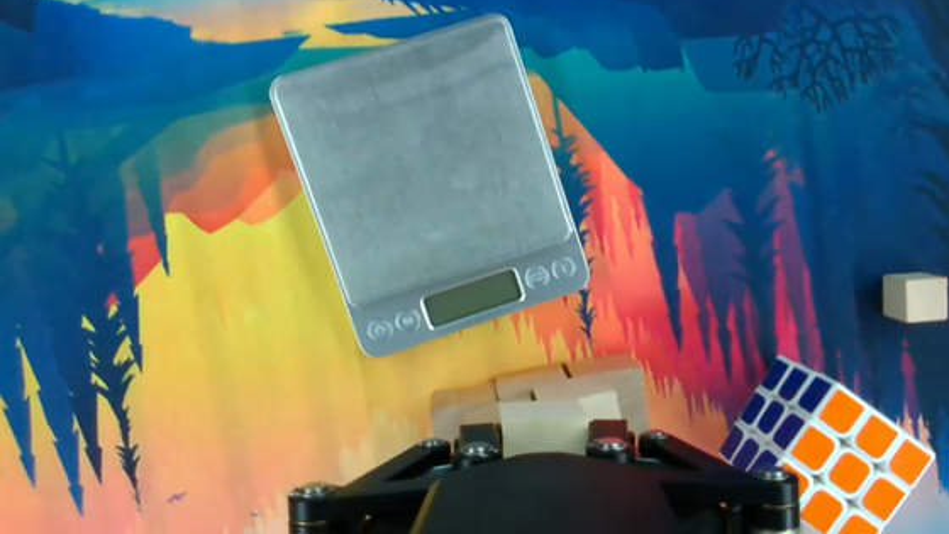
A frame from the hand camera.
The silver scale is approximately 10.4 cm in width.
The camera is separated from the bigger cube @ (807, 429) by 31.1 cm.
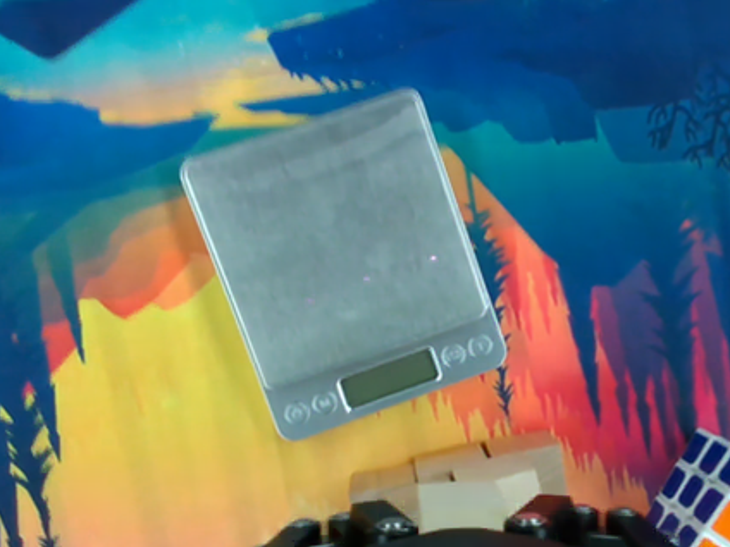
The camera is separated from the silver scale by 32.9 cm.
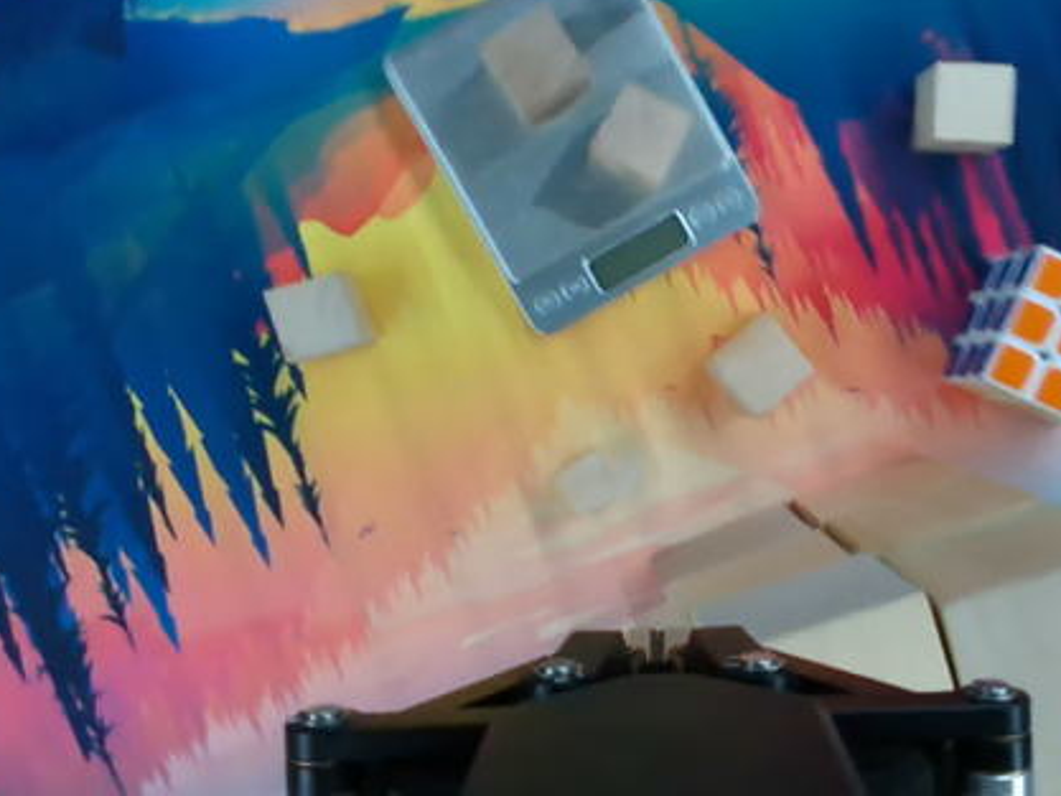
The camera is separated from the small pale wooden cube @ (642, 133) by 42.8 cm.
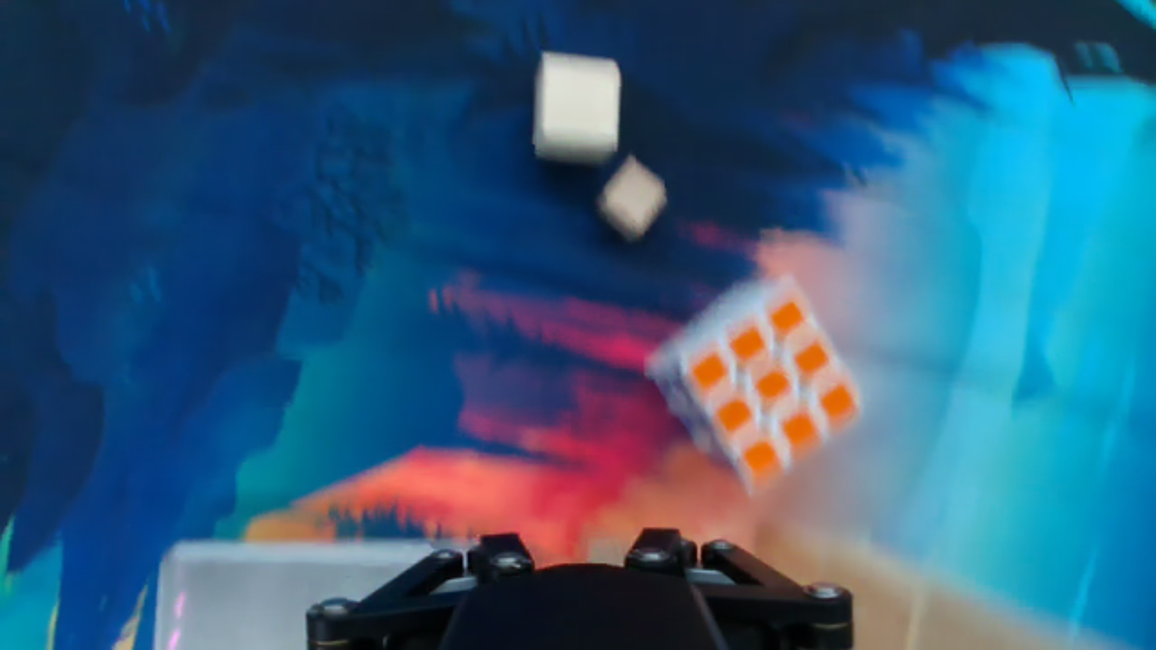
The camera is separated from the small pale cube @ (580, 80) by 32.7 cm.
